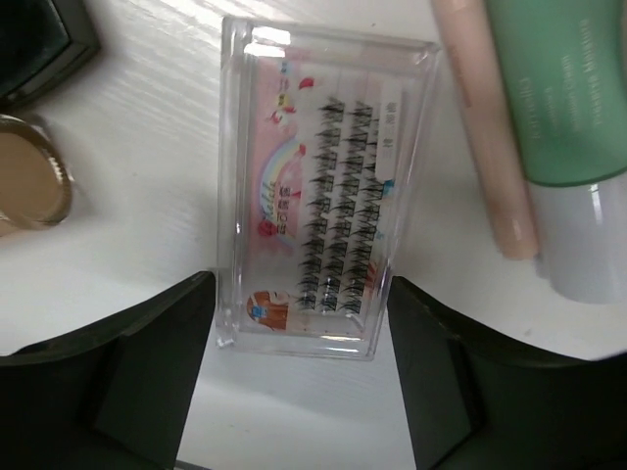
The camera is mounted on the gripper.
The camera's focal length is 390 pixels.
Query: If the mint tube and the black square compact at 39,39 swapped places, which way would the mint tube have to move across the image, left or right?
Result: left
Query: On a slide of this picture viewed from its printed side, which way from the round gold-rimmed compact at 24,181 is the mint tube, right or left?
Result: right
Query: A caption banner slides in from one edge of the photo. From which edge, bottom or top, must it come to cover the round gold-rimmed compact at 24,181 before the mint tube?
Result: bottom
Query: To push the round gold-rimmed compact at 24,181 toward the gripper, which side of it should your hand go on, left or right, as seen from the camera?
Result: left
